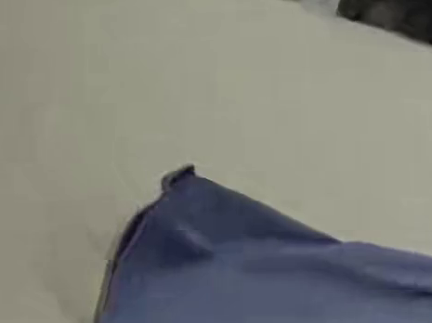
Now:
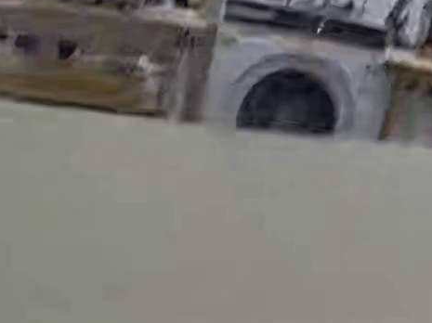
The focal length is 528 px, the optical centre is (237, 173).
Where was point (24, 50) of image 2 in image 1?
out of view
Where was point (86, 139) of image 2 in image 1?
[185, 4]
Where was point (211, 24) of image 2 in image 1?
out of view
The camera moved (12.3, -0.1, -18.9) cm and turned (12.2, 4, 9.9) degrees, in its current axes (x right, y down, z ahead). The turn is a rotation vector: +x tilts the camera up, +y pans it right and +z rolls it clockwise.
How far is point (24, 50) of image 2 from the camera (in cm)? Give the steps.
Match in image 1: out of view, so can't triangulate
Estimated depth: about 210.7 cm
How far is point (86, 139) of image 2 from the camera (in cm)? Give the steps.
Match in image 1: (185, 4)
Lens distortion: too large to triangulate
Estimated depth: about 95.1 cm
